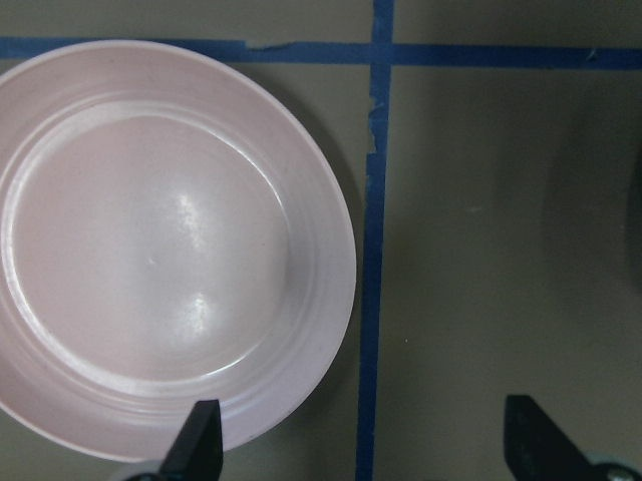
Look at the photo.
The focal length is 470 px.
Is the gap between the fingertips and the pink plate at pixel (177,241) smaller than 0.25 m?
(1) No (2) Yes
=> 2
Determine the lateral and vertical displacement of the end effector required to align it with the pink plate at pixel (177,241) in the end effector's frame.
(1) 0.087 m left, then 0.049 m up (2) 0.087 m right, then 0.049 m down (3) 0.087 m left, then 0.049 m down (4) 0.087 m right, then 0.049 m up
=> 1
